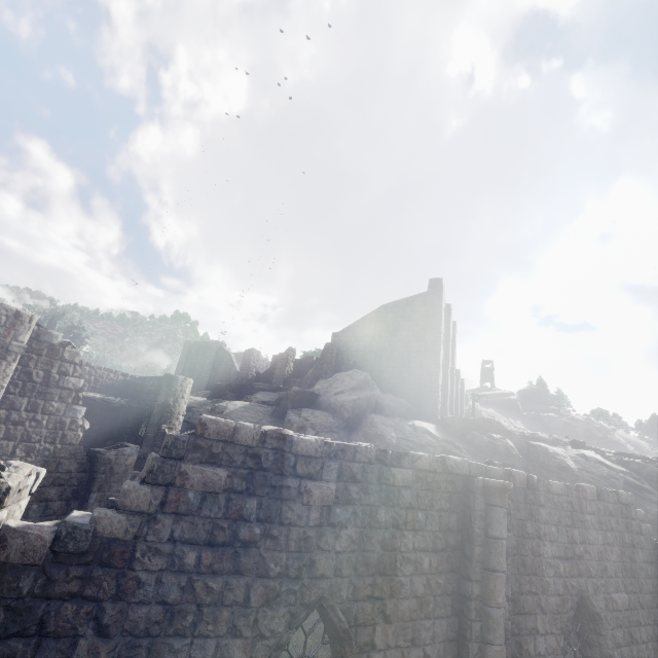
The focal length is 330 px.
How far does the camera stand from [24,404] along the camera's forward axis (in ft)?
36.6

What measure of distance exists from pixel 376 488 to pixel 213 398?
23.4 meters

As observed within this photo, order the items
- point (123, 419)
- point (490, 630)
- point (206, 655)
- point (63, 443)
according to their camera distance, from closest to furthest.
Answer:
1. point (206, 655)
2. point (490, 630)
3. point (63, 443)
4. point (123, 419)

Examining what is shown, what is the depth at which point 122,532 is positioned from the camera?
5020 mm

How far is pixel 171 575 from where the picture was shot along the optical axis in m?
5.17

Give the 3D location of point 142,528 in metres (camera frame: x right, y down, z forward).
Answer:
(-2.93, 3.14, 5.16)

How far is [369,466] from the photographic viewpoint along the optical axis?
7148 mm

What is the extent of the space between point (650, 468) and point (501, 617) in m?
21.1

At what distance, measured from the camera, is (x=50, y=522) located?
512 cm

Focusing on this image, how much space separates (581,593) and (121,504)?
12.1 meters

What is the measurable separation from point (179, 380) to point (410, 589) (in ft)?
58.9

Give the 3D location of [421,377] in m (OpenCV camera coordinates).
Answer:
(7.62, 4.04, 27.23)

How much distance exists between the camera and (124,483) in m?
5.21

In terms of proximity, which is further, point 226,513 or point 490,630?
point 490,630

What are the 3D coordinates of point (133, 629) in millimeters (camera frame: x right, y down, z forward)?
(-2872, 4410, 4824)

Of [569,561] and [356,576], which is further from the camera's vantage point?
[569,561]

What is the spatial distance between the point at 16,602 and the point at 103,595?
38.9 inches

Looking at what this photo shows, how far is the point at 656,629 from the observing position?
34.4ft

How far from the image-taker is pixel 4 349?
413 inches

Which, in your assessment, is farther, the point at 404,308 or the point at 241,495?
the point at 404,308

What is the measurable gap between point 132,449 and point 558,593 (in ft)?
50.3

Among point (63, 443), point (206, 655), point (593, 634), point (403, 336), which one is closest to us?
point (206, 655)

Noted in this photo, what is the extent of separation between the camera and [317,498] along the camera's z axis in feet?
21.0
